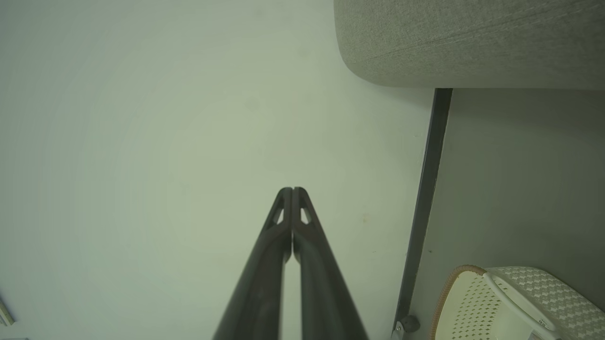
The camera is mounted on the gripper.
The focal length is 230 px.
<question>Farther one, the point at 255,101 or the point at 415,47?</question>
<answer>The point at 255,101.</answer>
<question>From the camera, how far is the point at 466,175?</question>
<answer>0.55 metres.</answer>
<question>Taking the point at 448,61 as the closer one, how much farther is the point at 435,218?</question>
<answer>0.46 metres.</answer>
<question>Say the depth of the point at 436,123.</question>
<answer>0.59 metres.</answer>
<question>Estimate how far the point at 415,47 lies from the point at 129,203 in the physical scene.</question>
<answer>0.66 metres.</answer>
<question>Give me the range from the camera to the point at 129,203.</question>
<answer>0.56 metres.</answer>
<question>How far is the point at 255,101 from the point at 435,218?</question>
<answer>0.59 metres.</answer>
<question>how far is the point at 436,123 from the point at 448,61 in real life</question>
<answer>0.44 metres.</answer>
